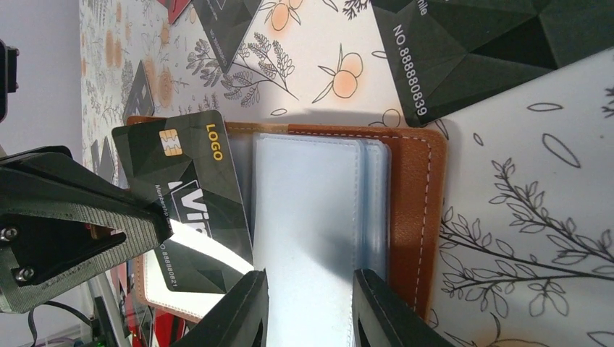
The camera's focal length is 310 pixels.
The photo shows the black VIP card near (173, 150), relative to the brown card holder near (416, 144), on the left.
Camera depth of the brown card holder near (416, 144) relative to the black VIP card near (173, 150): closer.
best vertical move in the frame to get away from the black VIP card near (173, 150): down
